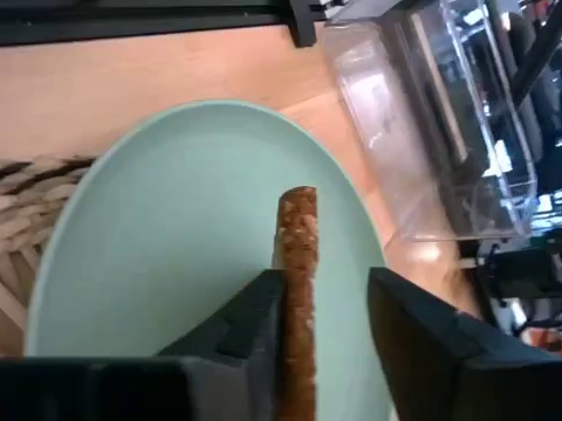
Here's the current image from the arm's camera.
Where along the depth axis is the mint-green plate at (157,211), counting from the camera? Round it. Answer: 15 cm
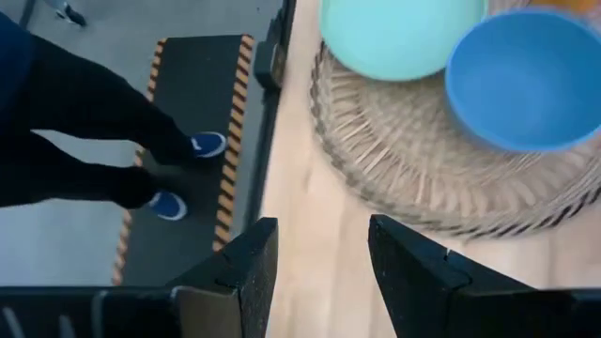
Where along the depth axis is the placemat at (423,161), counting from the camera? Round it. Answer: 36 cm
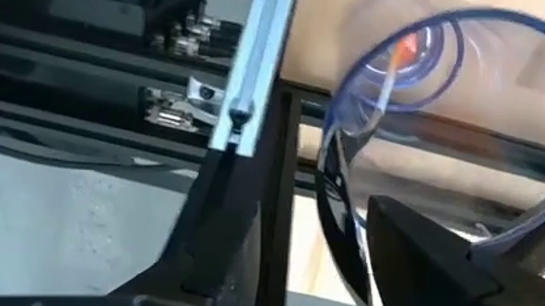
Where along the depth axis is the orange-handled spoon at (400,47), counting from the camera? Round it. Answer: 26 cm
